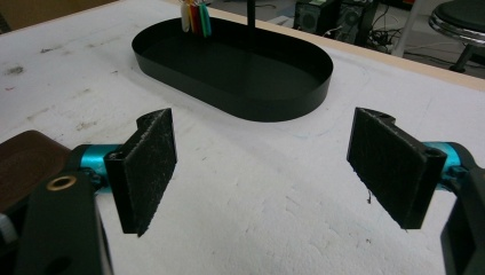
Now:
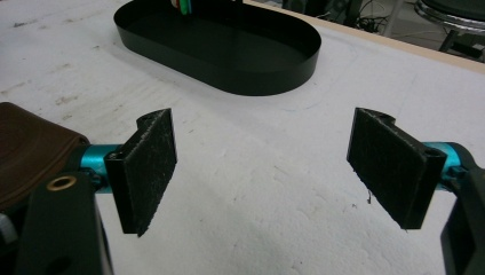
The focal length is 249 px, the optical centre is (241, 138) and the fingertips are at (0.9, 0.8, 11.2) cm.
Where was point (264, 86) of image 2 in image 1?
[276, 112]
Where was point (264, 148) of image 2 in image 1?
[276, 177]
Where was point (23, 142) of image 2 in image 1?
[46, 171]
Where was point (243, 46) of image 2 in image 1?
[255, 70]
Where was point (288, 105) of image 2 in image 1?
[300, 132]
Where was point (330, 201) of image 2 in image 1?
[342, 235]
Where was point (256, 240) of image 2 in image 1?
out of view
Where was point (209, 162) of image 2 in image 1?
[222, 191]
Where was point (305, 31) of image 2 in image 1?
[318, 56]
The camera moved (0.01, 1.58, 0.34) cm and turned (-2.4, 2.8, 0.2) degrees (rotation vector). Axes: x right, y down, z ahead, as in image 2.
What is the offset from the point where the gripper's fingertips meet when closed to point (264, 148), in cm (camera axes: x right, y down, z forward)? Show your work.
Same point in image 1: (276, 177)
Lens distortion: small
Corrected for the turn = (276, 177) rotated by (2.4, -2.8, -0.2) degrees = (264, 166)
Disparity in y = 166 - 148 = 18 px
Pixels from centre = 166 - 138 = 28 px
Depth = (focal length * move down - pixels from centre * move ahead) / disparity = (249 * 1.58 - 28 * 0.34) / 18 = (393.42 - 9.52) / 18 = 383.9 / 18 = 21.3 cm
Right of the camera = (x - centre x) * depth / focal length = (264 - 241) * 21.3 / 249 = 2.0 cm
Down from the camera = (y - centre y) * depth / focal length = (148 - 138) * 21.3 / 249 = 0.9 cm
From the fingertips = (right, down, depth) - fingertips = (2.0, 0.9, 21.3) - (0.9, 0.8, 11.2) = (1.1, 0.1, 10.1) cm
Would closing now pinch that exact spot? no
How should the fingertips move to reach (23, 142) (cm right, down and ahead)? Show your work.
Same point in image 1: (46, 171)
Lens distortion: small
Corrected for the turn = (46, 171) rotated by (2.4, -2.8, -0.2) degrees = (27, 162)
Disparity in y = 162 - 142 = 20 px
Pixels from centre = 162 - 138 = 24 px
Depth = (focal length * move down - pixels from centre * move ahead) / disparity = (249 * 1.58 - 24 * 0.34) / 20 = (393.42 - 8.16) / 20 = 385.26 / 20 = 19.3 cm
Right of the camera ~ -17.1 cm
Down from the camera ~ 0.4 cm
From the fingertips = (right, down, depth) - fingertips = (-17.1, 0.4, 19.3) - (0.9, 0.8, 11.2) = (-18.0, -0.4, 8.1) cm
Would closing now pinch that exact spot? no
